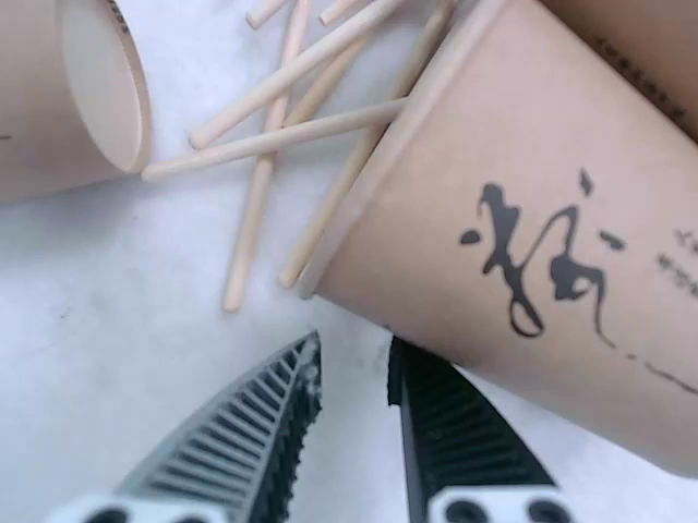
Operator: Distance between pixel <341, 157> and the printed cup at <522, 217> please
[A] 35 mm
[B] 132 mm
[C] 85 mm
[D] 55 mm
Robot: [C] 85 mm
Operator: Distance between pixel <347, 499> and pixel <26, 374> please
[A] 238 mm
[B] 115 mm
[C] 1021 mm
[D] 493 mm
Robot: [B] 115 mm
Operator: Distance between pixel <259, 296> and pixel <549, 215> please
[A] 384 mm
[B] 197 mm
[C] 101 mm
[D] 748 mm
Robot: [C] 101 mm
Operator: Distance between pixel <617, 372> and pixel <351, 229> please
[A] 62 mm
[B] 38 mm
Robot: [A] 62 mm
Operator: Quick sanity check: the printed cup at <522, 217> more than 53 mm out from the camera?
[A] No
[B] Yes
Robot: [B] Yes
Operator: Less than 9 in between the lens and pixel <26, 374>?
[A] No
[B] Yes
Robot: [B] Yes
